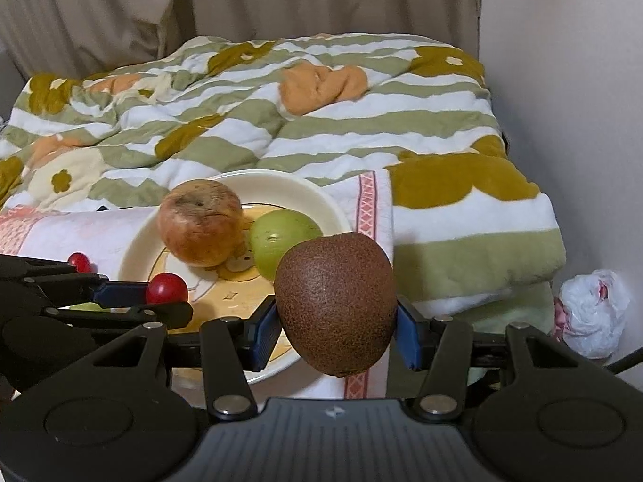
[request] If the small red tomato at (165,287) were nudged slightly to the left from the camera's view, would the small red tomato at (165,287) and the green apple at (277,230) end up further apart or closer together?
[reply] further apart
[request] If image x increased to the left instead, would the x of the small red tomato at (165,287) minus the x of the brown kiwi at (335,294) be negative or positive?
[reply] positive
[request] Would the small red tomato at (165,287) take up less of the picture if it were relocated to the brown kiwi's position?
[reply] no
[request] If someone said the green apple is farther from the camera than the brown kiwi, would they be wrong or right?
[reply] right
